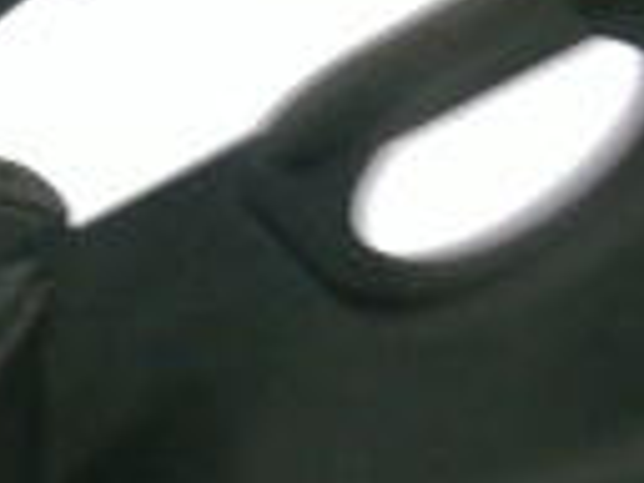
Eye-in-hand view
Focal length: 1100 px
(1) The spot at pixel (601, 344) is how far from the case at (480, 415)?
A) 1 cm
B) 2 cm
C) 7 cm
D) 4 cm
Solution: A) 1 cm
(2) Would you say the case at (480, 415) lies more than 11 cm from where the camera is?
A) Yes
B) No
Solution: B) No
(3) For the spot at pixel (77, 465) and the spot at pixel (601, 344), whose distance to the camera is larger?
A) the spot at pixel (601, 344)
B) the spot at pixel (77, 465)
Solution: B) the spot at pixel (77, 465)
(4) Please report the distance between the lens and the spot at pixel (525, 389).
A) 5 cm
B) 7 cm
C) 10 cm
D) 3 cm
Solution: B) 7 cm
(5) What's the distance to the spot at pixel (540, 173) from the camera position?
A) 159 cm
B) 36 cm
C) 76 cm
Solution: B) 36 cm
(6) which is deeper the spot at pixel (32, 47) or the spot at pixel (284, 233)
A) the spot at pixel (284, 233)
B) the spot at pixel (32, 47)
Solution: B) the spot at pixel (32, 47)
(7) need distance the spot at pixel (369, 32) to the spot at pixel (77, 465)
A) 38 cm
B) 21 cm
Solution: A) 38 cm
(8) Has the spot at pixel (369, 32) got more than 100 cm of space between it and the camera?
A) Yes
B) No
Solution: B) No
